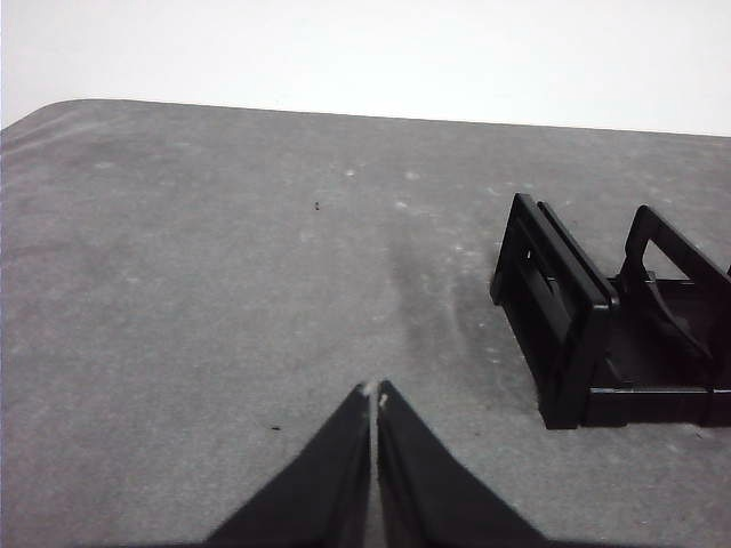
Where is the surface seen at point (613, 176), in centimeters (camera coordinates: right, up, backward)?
(26.7, 11.0, -58.1)

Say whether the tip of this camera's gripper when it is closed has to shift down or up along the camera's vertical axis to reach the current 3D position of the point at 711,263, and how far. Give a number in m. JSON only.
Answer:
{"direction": "up", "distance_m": 0.036}

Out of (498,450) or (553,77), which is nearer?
(498,450)

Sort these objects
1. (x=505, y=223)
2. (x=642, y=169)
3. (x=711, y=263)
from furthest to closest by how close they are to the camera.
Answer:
(x=642, y=169) → (x=505, y=223) → (x=711, y=263)

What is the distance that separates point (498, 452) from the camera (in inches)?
10.09

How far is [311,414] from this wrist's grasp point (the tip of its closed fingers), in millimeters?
154

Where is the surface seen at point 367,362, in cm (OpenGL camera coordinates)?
(-0.4, -5.1, -30.3)

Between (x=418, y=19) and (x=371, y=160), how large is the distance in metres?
0.21

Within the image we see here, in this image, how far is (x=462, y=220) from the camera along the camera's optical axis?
0.47 m

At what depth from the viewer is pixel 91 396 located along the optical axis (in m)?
0.27

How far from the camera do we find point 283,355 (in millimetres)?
304

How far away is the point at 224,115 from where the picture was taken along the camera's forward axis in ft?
2.20

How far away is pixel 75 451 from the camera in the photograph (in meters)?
0.24

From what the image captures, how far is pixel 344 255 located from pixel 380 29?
38.7cm

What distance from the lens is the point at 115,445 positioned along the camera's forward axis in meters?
0.24

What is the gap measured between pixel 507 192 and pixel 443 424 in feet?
1.05

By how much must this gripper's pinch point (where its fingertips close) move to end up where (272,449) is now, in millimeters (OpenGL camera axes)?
(-50, -54, -125)

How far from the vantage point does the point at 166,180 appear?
1.620 ft

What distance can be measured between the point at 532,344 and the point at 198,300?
21.3 cm

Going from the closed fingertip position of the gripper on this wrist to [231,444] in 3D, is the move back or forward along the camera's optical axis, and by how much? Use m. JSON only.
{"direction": "forward", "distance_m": 0.126}

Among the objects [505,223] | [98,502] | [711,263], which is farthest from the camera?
[505,223]

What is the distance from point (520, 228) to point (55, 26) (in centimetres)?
64.4

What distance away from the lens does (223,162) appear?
54.1 cm

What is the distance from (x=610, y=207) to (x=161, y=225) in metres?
0.41

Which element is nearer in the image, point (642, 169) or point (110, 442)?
point (110, 442)

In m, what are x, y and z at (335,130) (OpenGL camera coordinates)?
(-0.049, 0.181, -0.651)
